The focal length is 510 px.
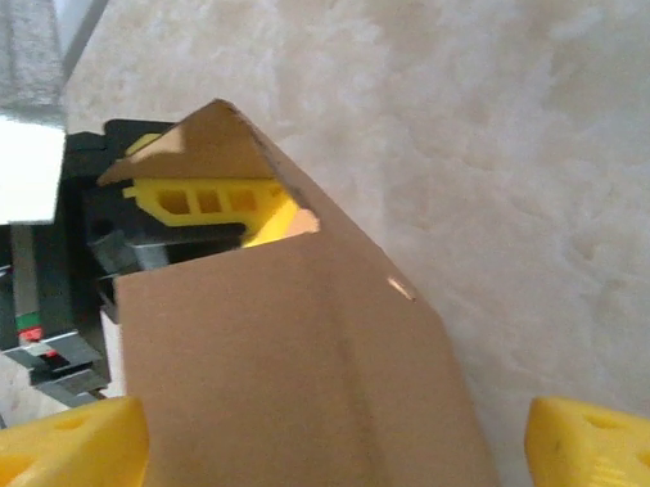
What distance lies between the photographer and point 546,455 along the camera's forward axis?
0.284ft

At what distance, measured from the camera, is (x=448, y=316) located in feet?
0.882

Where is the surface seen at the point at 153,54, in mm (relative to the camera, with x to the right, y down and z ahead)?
(-167, -184, 488)

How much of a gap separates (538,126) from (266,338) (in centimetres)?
21.6

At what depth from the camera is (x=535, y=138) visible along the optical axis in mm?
264

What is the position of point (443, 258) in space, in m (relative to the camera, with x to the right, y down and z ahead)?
(0.066, 0.008, 0.278)

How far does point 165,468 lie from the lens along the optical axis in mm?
97

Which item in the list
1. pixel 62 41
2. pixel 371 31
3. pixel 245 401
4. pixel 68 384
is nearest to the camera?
pixel 245 401

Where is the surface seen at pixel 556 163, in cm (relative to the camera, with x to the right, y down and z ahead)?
(11.9, -4.1, 25.5)

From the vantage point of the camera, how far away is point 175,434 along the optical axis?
0.327ft

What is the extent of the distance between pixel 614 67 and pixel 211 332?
246 millimetres

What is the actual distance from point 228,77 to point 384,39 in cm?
14.6

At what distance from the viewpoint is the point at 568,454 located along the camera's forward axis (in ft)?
0.259

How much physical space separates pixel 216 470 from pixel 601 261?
0.206 metres

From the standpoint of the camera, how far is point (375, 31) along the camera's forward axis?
0.340 meters

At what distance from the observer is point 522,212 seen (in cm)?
25.9

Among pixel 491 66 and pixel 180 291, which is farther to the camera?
pixel 491 66

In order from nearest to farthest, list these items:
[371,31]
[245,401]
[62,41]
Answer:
[245,401] → [371,31] → [62,41]

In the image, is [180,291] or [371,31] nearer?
[180,291]

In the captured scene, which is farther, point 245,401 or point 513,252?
point 513,252

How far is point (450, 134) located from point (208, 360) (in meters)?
0.227

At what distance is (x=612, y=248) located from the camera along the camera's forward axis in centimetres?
23.2

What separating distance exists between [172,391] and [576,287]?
0.202 meters
